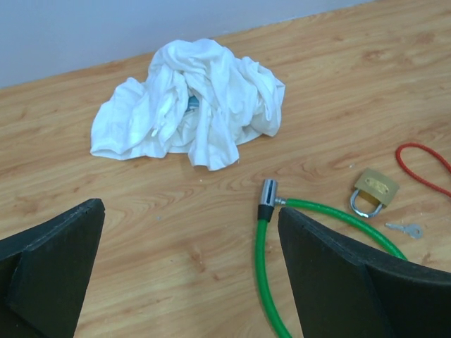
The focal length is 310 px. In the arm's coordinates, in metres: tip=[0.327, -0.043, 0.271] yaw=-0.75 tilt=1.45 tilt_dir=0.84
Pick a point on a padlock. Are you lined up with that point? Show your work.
Padlock: pixel (375, 184)
Going straight down, the gripper lands at: (211, 304)
Offset right in the image ≈ 0.225 m
Offset up in the image ≈ 0.149 m
Image right, in the arm's axes = (cos(yaw), sin(yaw)) = (cos(-0.75), sin(-0.75)) = (0.732, -0.682)
Image up, in the arm's axes = (-sin(yaw), cos(yaw)) = (0.682, 0.732)
Move = offset right × image right + offset up × image up = 0.225 × (0.732, -0.682) + 0.149 × (0.682, 0.732) = (0.266, -0.044) m
Goal = tip + move = (0.327, -0.043) + (0.266, -0.044) = (0.593, -0.087) m
Length of the move = √(0.266² + (-0.044)²) = 0.270 m
Lined up (within 0.02 m)? 0.270 ≥ 0.02, so no
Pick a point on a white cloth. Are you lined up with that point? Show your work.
White cloth: pixel (145, 126)
Going straight down, the gripper lands at: (211, 304)
Offset right in the image ≈ -0.093 m
Offset up in the image ≈ 0.237 m
Image right, in the arm's axes = (cos(yaw), sin(yaw)) = (cos(-0.75), sin(-0.75)) = (0.732, -0.682)
Image up, in the arm's axes = (-sin(yaw), cos(yaw)) = (0.682, 0.732)
Move = offset right × image right + offset up × image up = -0.093 × (0.732, -0.682) + 0.237 × (0.682, 0.732) = (0.094, 0.237) m
Goal = tip + move = (0.327, -0.043) + (0.094, 0.237) = (0.421, 0.194) m
Length of the move = √(0.094² + 0.237²) = 0.255 m
Lined up (within 0.02 m)? 0.255 ≥ 0.02, so no
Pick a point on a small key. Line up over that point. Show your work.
Small key: pixel (411, 229)
Going straight down, the gripper lands at: (211, 304)
Offset right in the image ≈ 0.261 m
Offset up in the image ≈ 0.093 m
Image right, in the arm's axes = (cos(yaw), sin(yaw)) = (cos(-0.75), sin(-0.75)) = (0.732, -0.682)
Image up, in the arm's axes = (-sin(yaw), cos(yaw)) = (0.682, 0.732)
Move = offset right × image right + offset up × image up = 0.261 × (0.732, -0.682) + 0.093 × (0.682, 0.732) = (0.254, -0.110) m
Goal = tip + move = (0.327, -0.043) + (0.254, -0.110) = (0.581, -0.153) m
Length of the move = √(0.254² + (-0.110)²) = 0.277 m
Lined up before moving (within 0.02 m)? 0.277 ≥ 0.02, so no
